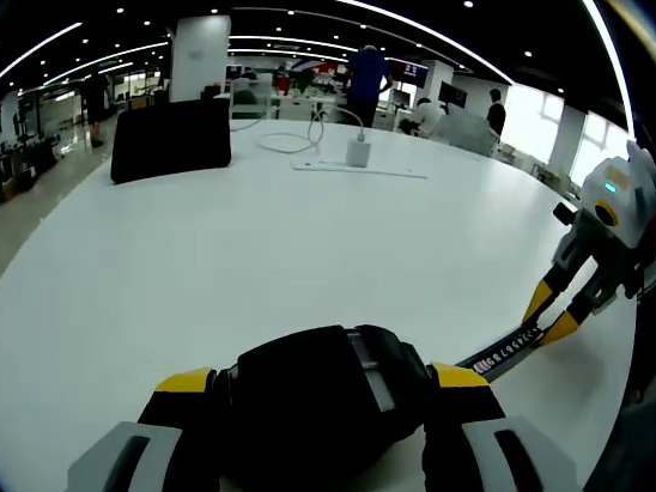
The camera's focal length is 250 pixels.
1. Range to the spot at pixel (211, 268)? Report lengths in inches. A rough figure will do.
Roughly 8 in.
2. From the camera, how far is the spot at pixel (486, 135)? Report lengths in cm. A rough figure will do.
Roughly 147 cm.
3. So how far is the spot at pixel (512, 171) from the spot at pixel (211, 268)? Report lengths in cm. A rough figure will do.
Roughly 140 cm.
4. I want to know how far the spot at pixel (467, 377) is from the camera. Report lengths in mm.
Roughly 82 mm.
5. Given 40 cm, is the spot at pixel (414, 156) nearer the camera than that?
Nope.
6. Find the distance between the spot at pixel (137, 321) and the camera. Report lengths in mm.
Roughly 145 mm.
